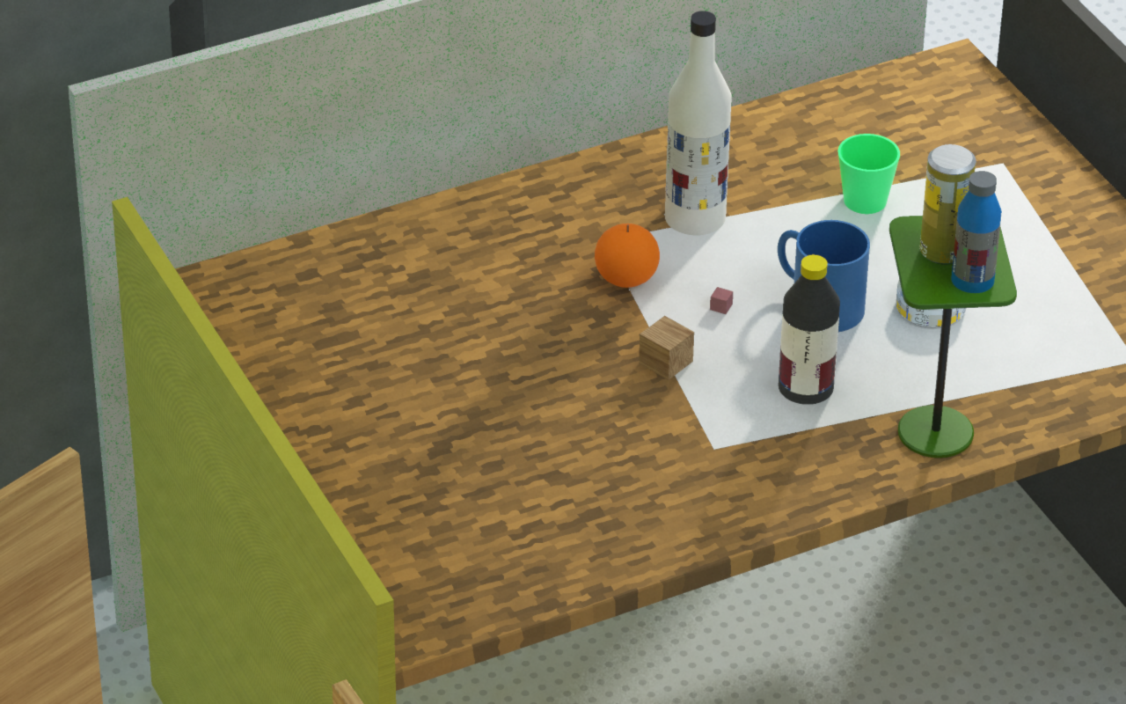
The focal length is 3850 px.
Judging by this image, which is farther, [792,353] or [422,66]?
[422,66]

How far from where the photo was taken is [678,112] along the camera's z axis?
4.654 m

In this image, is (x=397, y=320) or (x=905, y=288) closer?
(x=905, y=288)

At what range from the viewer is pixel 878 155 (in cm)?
480.8

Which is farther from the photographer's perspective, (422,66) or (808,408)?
(422,66)

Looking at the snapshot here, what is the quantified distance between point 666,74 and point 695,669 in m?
0.800

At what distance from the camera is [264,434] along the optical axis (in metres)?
4.290

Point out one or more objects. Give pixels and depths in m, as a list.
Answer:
- block (666, 348): 4.525 m

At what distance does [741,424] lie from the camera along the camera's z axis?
176.84 inches

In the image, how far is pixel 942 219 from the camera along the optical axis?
4.260m

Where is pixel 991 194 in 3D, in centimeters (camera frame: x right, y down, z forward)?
(46.7, -17.1, 419.3)

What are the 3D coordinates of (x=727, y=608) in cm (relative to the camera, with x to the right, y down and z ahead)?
(22.4, 35.1, 525.8)

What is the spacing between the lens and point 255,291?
467.0 centimetres

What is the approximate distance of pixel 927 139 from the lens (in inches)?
193.67

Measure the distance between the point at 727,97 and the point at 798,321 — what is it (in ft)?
1.164

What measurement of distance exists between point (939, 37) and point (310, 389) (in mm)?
2058

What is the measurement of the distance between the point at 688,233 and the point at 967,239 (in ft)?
2.008

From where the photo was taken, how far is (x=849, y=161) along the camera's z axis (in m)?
4.807
